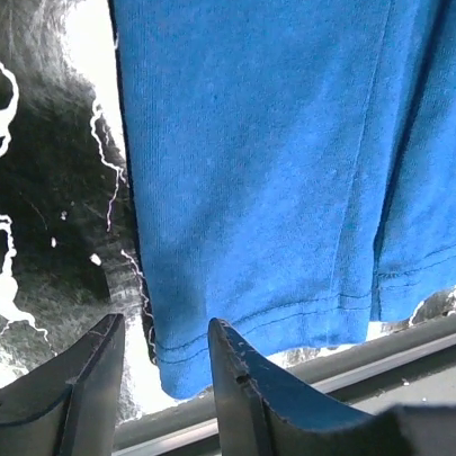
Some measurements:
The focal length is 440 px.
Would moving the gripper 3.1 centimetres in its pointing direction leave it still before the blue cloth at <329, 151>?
yes
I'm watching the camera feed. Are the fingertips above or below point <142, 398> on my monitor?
above
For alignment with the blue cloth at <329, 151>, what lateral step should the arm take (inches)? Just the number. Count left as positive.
-2.2
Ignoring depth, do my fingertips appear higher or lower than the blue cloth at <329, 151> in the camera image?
lower
